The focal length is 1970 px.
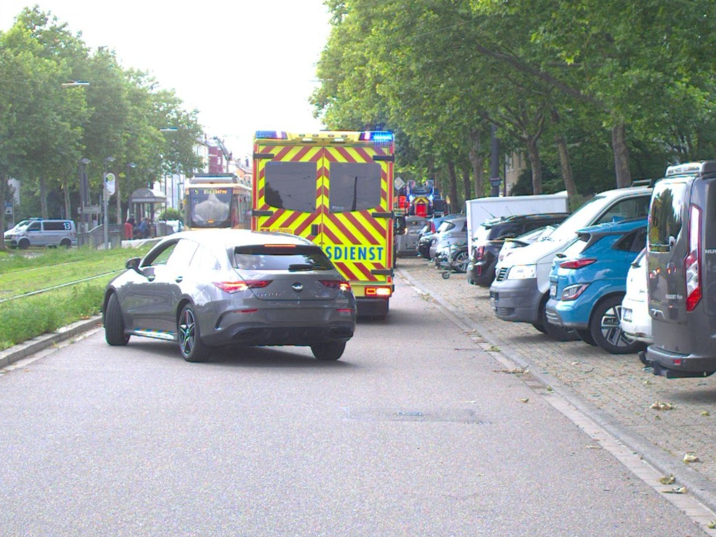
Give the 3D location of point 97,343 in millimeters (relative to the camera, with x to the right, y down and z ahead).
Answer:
(-3184, 911, 24113)

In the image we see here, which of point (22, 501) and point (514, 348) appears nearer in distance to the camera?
point (22, 501)

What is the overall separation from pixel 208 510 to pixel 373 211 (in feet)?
63.8

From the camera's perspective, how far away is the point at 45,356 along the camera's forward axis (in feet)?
71.4

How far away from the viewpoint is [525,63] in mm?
60156

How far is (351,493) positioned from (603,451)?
2.81m

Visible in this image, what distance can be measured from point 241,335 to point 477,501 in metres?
10.1

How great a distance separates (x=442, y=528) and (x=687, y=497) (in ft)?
6.24

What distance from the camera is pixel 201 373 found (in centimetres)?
1988

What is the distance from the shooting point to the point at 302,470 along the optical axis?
12249 millimetres

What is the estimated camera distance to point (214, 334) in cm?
2130

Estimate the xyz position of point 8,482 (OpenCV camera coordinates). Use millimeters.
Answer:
(-2032, 1237, 11517)

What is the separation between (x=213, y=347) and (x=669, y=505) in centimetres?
1090

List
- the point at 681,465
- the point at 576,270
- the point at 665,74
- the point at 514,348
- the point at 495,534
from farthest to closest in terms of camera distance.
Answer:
the point at 665,74 > the point at 514,348 > the point at 576,270 > the point at 681,465 > the point at 495,534

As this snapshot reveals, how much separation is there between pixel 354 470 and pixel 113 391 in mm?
5670

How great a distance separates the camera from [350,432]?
47.5 ft

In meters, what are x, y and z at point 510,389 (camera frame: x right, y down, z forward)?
(1.44, 1.14, 18.64)

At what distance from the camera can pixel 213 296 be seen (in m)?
21.5

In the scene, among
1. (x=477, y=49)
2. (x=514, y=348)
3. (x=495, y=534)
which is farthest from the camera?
(x=477, y=49)

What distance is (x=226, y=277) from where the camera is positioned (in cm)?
2131

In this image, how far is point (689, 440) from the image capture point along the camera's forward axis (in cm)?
1401

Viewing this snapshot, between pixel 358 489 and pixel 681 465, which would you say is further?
pixel 681 465

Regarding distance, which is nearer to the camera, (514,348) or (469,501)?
(469,501)
